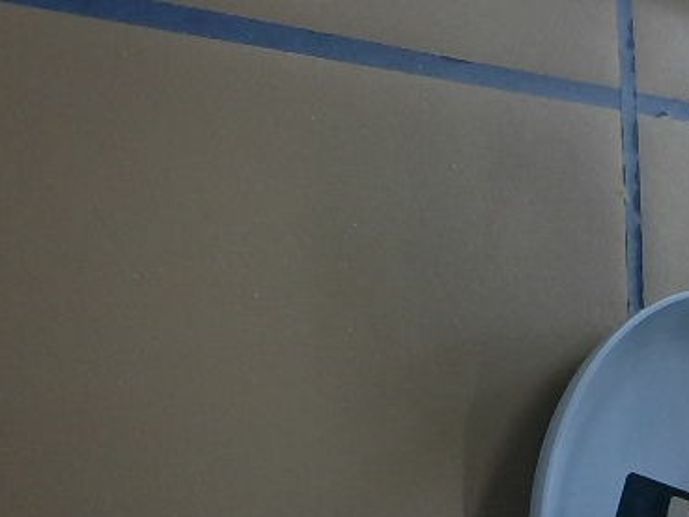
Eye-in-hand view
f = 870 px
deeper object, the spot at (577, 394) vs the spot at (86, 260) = spot at (577, 394)
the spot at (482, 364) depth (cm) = 34
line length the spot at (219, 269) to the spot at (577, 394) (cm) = 14
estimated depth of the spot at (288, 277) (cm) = 31
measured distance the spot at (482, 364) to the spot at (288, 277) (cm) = 9
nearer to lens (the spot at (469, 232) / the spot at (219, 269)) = spot at (219, 269)
